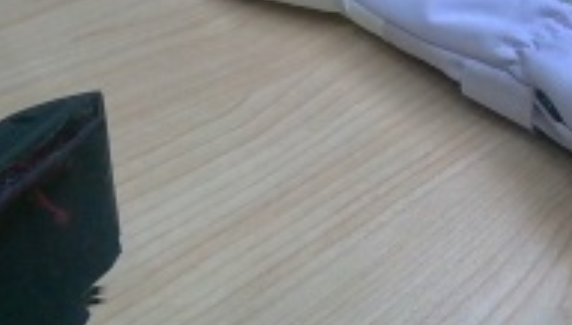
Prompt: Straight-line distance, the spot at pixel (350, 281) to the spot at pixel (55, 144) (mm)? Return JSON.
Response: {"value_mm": 99}

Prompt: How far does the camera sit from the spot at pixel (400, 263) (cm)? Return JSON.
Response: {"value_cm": 16.7}

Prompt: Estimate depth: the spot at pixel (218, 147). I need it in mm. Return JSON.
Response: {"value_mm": 215}

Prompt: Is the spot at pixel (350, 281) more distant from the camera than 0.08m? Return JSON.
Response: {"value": true}

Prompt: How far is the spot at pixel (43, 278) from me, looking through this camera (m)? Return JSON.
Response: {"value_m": 0.080}

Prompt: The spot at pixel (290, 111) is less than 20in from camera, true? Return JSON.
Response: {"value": true}

